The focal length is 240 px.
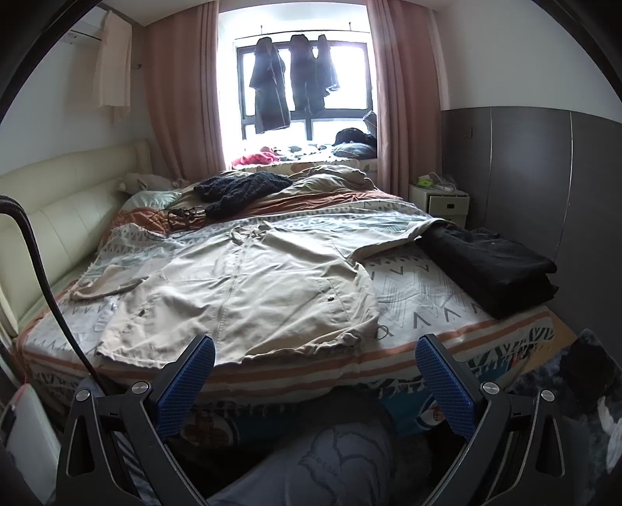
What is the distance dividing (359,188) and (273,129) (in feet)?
3.80

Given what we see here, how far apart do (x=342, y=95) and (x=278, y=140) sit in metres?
0.96

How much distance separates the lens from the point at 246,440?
421mm

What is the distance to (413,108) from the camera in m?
1.51

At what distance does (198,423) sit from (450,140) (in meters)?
2.39

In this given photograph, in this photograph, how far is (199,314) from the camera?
1.553ft

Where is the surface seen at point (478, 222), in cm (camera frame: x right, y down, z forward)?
(126.8, -35.0, 152.1)

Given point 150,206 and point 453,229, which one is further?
point 150,206

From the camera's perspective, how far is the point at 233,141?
2.32 meters

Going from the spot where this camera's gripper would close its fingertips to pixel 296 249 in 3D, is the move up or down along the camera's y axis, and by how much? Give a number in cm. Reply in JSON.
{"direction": "up", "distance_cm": 9.4}

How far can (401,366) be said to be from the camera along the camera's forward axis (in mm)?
366

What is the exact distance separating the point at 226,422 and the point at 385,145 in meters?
1.93

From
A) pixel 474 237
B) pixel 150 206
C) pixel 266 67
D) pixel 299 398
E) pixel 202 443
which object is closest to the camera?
pixel 299 398

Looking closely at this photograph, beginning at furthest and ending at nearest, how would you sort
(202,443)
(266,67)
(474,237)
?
(266,67) > (474,237) > (202,443)

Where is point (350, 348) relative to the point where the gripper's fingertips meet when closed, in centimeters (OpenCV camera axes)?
(6.0, 9.8, 25.2)

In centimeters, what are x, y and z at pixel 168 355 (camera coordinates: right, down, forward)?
(-26.8, 16.0, 36.2)

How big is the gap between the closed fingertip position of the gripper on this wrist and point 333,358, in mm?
268

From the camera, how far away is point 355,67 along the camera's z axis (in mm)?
2111

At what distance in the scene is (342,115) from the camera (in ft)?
7.94

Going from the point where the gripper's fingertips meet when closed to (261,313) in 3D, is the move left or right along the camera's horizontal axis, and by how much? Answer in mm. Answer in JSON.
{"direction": "left", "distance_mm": 108}

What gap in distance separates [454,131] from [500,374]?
1965mm

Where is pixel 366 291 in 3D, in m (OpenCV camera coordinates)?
(0.106, 0.047, 0.478)

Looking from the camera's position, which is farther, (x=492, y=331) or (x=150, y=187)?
(x=150, y=187)

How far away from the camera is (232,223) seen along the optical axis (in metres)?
1.07

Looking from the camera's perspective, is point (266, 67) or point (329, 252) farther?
point (266, 67)

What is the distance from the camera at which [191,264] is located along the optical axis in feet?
2.46

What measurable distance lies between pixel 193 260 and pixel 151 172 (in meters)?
1.52
